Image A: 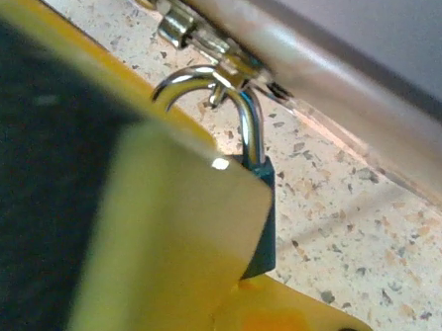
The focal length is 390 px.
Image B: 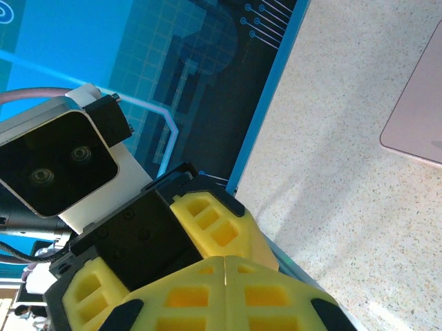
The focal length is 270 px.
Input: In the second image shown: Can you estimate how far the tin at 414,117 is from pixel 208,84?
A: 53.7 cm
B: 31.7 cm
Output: A
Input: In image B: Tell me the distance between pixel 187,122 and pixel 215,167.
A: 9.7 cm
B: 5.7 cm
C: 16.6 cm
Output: C
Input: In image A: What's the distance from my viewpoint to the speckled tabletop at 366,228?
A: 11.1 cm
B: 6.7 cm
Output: A
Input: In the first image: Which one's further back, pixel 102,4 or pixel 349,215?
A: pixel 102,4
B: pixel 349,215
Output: A
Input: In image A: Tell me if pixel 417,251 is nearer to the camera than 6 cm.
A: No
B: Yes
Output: A
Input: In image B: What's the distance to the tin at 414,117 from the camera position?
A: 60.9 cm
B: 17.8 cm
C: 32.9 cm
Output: C
